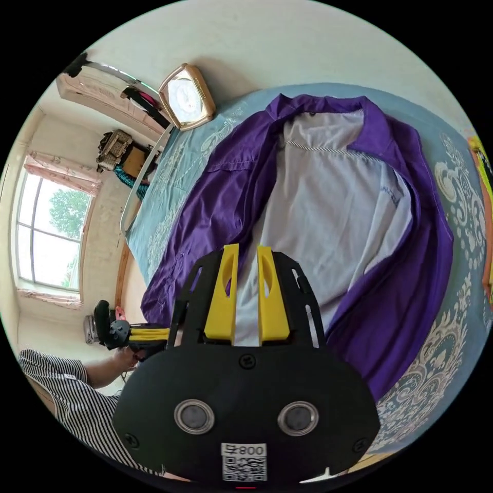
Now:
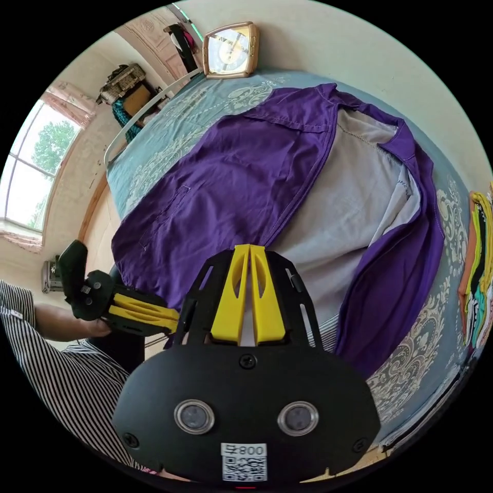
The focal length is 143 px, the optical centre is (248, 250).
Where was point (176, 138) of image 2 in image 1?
[171, 207]
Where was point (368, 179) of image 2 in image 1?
[342, 204]
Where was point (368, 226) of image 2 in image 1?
[349, 266]
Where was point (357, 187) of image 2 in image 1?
[330, 221]
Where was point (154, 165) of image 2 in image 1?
[161, 235]
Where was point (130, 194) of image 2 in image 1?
[149, 263]
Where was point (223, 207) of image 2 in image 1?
hidden
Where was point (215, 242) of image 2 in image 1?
hidden
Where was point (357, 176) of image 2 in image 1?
[328, 207]
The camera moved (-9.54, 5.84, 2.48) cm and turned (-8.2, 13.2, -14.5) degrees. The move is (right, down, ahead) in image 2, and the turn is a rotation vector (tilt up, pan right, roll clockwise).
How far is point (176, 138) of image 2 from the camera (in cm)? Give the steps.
In image 1: (171, 207)
Lens distortion: too large to triangulate
Depth by eye ≈ 33.2 cm
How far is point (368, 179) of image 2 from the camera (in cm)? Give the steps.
In image 1: (342, 204)
Lens distortion: too large to triangulate
Depth by eye ≈ 18.0 cm
